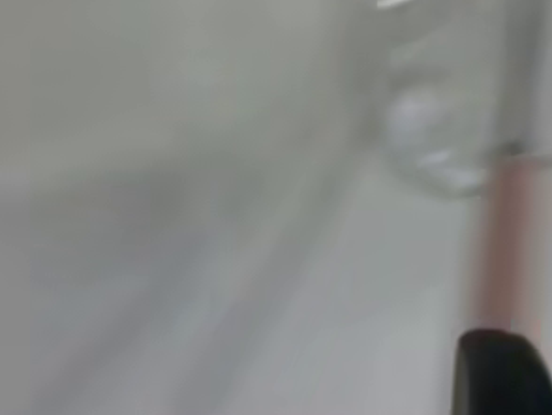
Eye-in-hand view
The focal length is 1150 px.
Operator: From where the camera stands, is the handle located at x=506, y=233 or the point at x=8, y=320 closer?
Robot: The point at x=8, y=320.
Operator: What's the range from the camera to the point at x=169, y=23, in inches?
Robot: 6.8 inches.
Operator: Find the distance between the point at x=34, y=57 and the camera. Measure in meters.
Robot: 0.154 meters.
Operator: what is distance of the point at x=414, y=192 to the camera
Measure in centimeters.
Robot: 24.2 centimeters.
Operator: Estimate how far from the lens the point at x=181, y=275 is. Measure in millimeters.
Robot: 187 millimeters.
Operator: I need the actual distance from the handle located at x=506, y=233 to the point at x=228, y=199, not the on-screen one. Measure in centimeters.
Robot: 10.9 centimeters.
